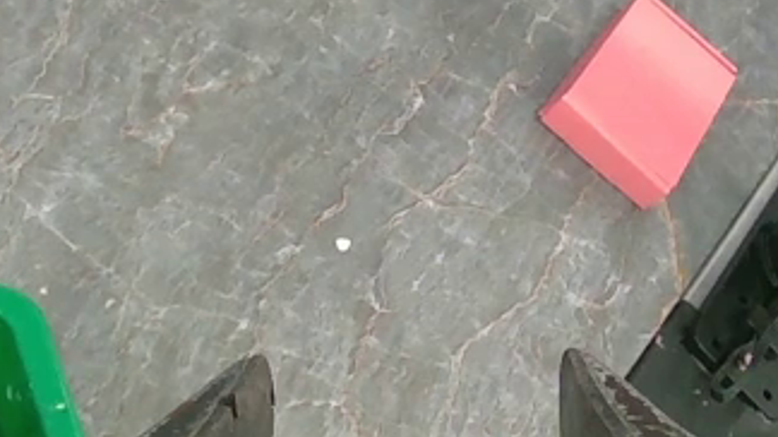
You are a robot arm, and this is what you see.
To push the small pink thin-card paper box at pixel (637, 104) off the nearer of the photo's left and right edges, which side of it do I poke, right or left?
Answer: left
If this photo were flipped horizontally, which side would the small pink thin-card paper box at pixel (637, 104) be on, left or right?
Answer: left
